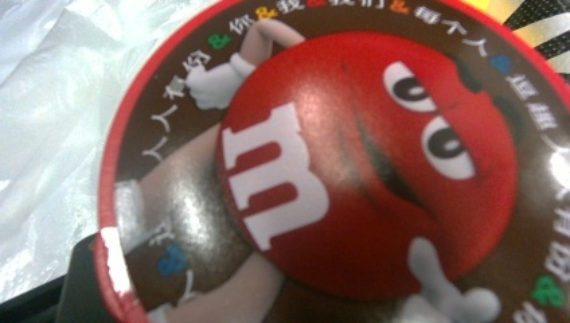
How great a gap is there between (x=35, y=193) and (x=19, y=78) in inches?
1.21

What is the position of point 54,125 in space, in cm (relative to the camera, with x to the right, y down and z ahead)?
(-6.6, -1.0, 8.3)

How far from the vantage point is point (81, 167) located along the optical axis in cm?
9.8

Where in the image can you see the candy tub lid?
(323, 167)

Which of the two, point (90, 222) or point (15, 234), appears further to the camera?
point (90, 222)

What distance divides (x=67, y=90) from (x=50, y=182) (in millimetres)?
27

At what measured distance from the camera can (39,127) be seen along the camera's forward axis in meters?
0.08

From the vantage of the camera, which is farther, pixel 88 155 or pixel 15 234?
pixel 88 155

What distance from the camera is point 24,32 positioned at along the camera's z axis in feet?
0.34

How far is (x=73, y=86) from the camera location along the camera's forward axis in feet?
0.28

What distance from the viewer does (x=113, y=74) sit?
0.10 m

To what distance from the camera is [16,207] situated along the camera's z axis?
7.5 centimetres

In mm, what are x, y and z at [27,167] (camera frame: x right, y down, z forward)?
(-68, 1, 76)

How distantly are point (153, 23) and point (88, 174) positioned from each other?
0.194ft

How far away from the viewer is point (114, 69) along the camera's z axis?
0.10m

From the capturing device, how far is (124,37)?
0.10m
